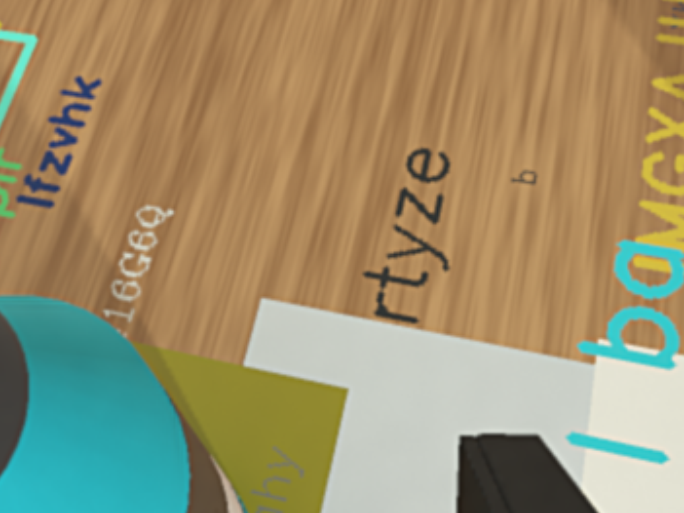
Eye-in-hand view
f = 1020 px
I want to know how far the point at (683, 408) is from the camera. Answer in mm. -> ~233 mm
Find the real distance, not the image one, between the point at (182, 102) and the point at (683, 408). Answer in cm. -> ~14.5 cm
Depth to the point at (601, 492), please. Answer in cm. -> ~22.6 cm
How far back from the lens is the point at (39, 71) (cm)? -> ~27.9 cm
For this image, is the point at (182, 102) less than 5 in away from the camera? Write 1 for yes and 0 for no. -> 0
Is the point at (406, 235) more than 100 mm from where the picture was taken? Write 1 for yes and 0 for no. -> 1
